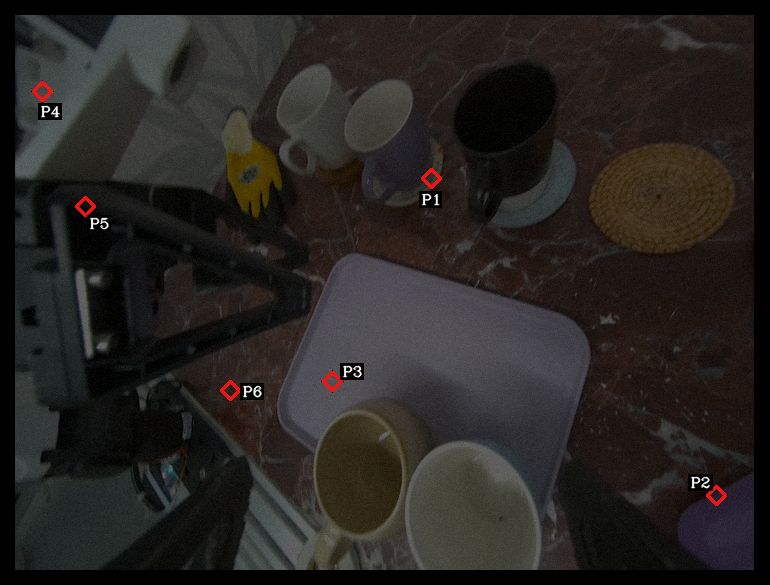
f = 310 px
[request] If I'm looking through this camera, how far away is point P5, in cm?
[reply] 9.8
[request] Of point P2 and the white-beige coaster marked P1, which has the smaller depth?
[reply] point P2
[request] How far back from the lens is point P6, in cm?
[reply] 46.5
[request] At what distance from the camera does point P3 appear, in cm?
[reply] 38.5
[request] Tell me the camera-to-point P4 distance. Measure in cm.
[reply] 12.7
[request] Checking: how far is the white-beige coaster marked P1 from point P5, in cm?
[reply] 35.7
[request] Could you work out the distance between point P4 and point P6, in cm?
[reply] 40.6
